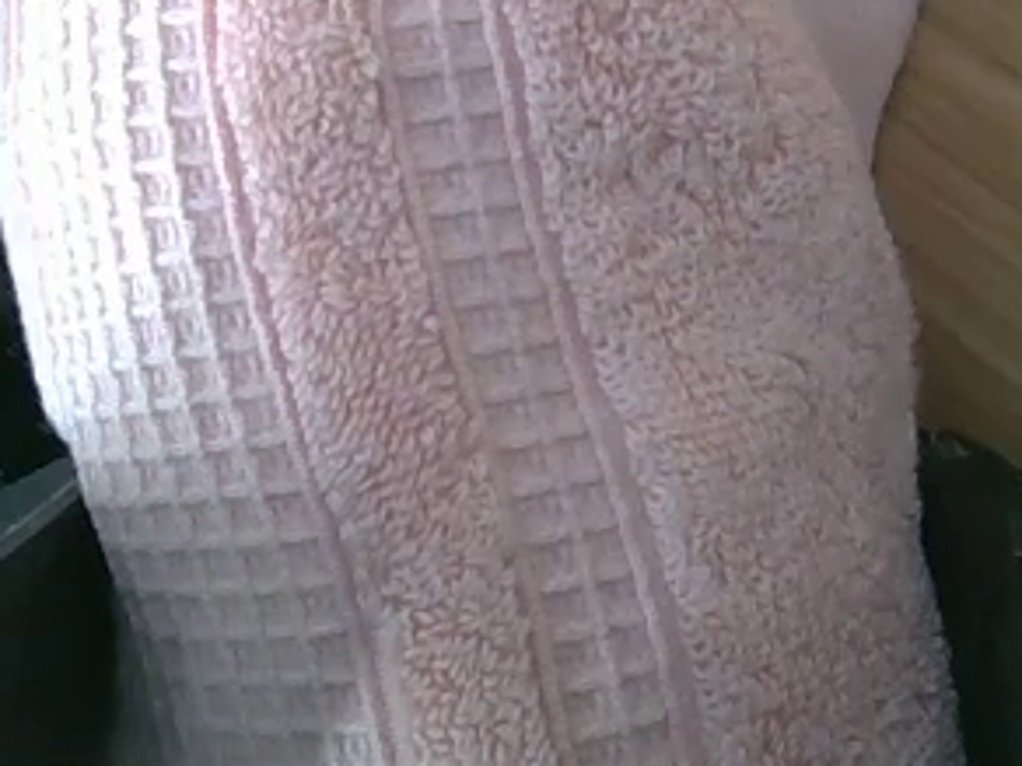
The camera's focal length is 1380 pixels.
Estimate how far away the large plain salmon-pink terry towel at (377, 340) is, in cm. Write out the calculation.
Physical span ≈ 7.5 cm
Edges: (33, 356), (907, 317)
Span in the image = √((907 - 33)² + (356 - 317)²) = 875 px
Depth = focal length × physical span / span in the image = 1380 × 7.5 / 875 = 11.8 cm
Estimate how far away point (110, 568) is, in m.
0.119
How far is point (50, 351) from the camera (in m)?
0.115
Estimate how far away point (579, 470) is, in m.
0.108
